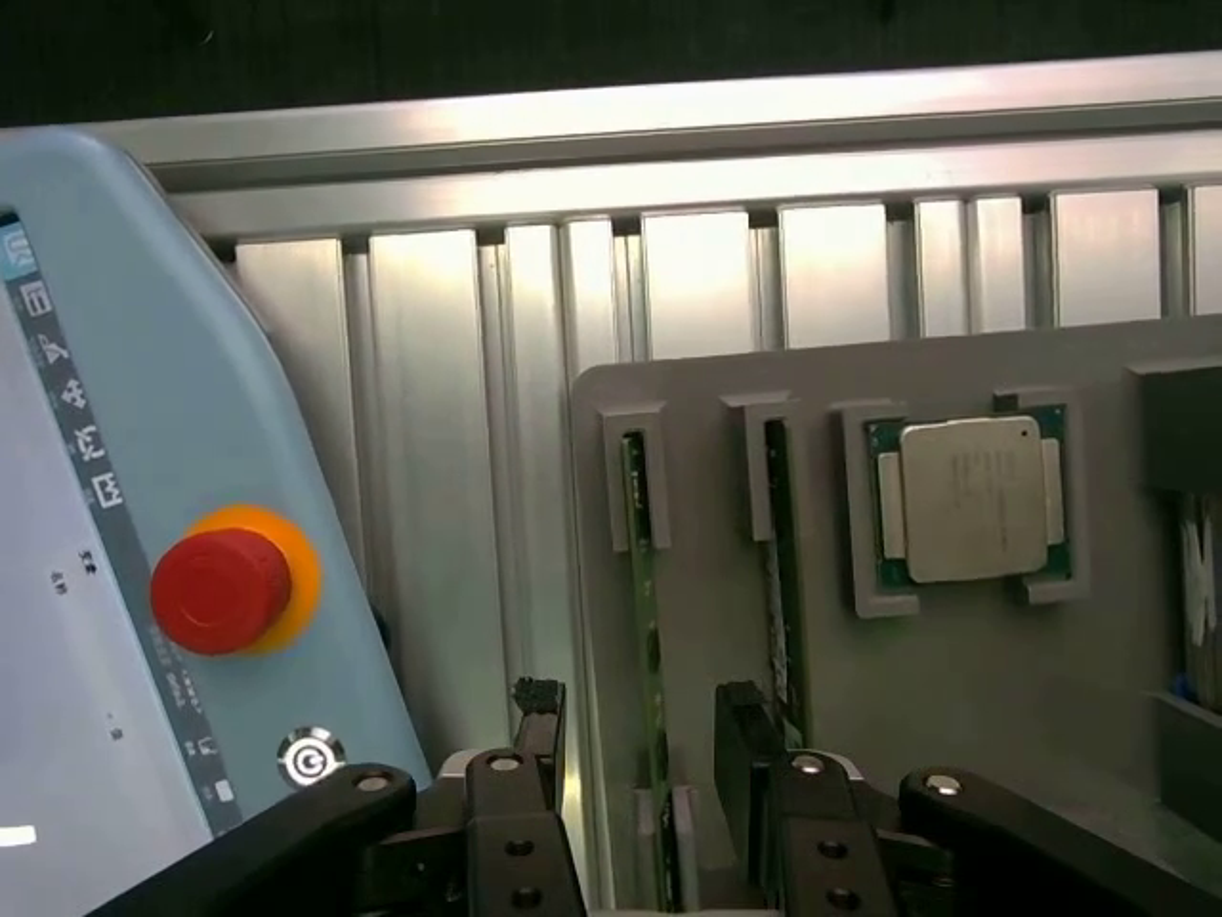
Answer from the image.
I need the width of the square silver processor.
Just about 3.8 centimeters.
How far is the square silver processor from where the picture was taken?
20.0 centimeters or so.
